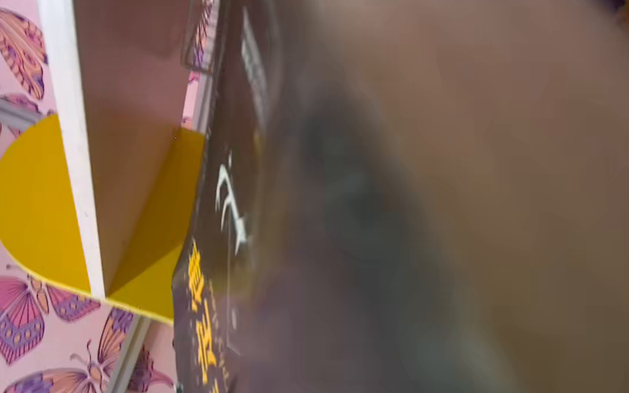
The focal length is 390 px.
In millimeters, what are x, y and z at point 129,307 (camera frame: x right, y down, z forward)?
(-166, 92, 347)

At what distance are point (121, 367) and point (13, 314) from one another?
20.4cm

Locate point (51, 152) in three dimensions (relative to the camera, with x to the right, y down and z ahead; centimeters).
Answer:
(-27.0, -4.3, 37.9)

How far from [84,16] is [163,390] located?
69.0 centimetres

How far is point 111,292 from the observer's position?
34.6 cm

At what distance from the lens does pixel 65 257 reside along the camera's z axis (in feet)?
1.131

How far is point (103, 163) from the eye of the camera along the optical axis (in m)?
0.198

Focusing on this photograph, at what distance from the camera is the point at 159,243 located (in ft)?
1.252

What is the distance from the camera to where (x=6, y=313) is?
2.086 ft

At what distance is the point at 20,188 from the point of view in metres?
0.353

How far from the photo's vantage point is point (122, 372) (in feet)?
2.136

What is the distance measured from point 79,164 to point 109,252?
13.7cm

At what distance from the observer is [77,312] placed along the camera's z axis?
674mm

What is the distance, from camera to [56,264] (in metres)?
0.340

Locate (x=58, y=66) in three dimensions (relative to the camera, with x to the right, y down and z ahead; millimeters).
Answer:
(-92, -44, 130)
